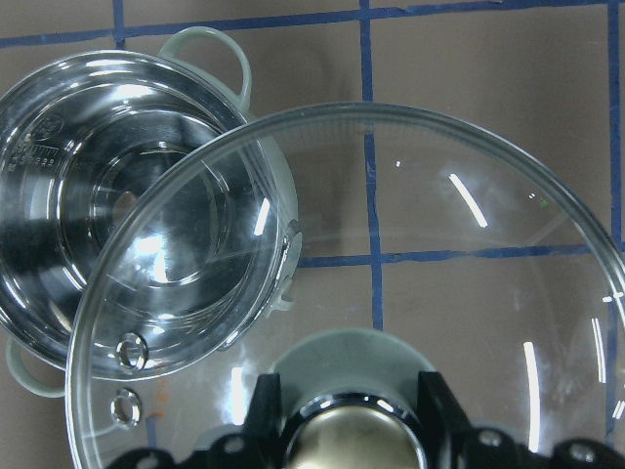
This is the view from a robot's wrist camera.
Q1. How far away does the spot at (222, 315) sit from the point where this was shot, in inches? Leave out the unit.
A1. 13.9

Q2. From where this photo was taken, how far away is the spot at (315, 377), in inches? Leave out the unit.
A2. 5.9

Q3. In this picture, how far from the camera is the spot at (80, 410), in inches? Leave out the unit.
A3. 8.3

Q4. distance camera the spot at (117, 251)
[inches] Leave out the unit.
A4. 8.8

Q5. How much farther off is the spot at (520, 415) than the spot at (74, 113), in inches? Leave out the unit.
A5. 4.1

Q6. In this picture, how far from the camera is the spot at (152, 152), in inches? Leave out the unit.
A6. 16.1

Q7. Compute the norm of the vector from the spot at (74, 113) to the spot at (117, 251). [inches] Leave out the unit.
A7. 7.6

